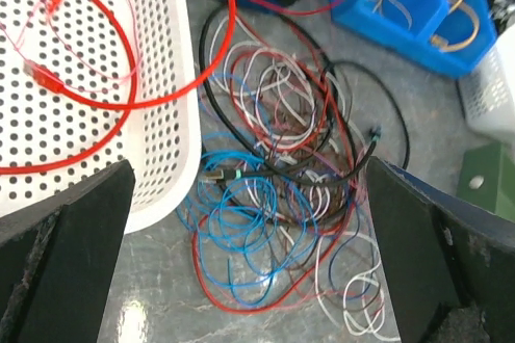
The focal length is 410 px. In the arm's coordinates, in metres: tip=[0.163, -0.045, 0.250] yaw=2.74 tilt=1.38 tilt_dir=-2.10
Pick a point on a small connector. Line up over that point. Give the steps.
Small connector: pixel (43, 76)
Spot straight below the gripper: (87, 253)
Offset right in the picture ~ -0.064 m
Offset up in the picture ~ 0.130 m
Picture right, in the arm's axes = (cos(yaw), sin(yaw)) = (cos(2.74), sin(2.74)) = (-0.920, 0.391)
Picture up, in the arm's axes = (-sin(yaw), cos(yaw)) = (-0.391, -0.920)
Move = offset right * picture right + offset up * picture up = -0.064 * (-0.920, 0.391) + 0.130 * (-0.391, -0.920) = (0.008, -0.145) m
New position = tip + move = (0.163, -0.045) + (0.008, -0.145) = (0.171, -0.190) m
Length of the move = sqrt(0.008**2 + (-0.145)**2) = 0.145 m
Lined up before the move (within 0.02 m)? 0.145 >= 0.02, so no
